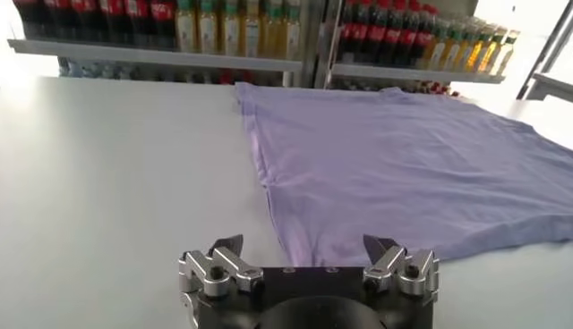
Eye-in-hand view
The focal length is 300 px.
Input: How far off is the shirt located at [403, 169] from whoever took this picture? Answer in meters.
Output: 0.386 m
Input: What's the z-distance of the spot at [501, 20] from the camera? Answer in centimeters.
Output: 138.6 cm
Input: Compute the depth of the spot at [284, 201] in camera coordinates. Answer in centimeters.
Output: 29.4 cm
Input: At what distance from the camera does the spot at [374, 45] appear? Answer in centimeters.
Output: 113.5 cm
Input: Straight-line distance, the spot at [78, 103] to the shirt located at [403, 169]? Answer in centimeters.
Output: 45.7 cm
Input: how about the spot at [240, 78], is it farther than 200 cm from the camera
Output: no
